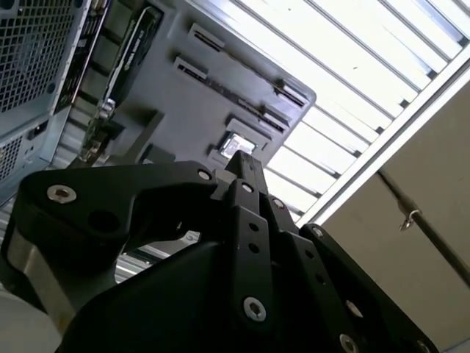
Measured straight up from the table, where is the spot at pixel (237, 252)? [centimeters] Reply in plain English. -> Its height is 28.2 cm.
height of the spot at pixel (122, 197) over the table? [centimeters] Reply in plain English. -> Its height is 27.2 cm.
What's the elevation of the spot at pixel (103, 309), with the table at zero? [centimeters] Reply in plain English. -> Its height is 30.3 cm.
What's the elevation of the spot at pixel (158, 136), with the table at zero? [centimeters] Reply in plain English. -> Its height is 0.0 cm.
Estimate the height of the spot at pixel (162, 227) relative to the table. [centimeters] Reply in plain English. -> Its height is 25.8 cm.
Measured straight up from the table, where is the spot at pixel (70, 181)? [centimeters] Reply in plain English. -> Its height is 27.2 cm.
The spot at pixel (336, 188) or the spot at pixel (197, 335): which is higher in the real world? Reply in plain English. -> The spot at pixel (197, 335) is higher.
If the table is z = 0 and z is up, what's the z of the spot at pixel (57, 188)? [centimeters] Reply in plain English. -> It's 27.7 cm up.
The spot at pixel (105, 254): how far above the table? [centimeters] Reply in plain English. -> It's 28.9 cm up.
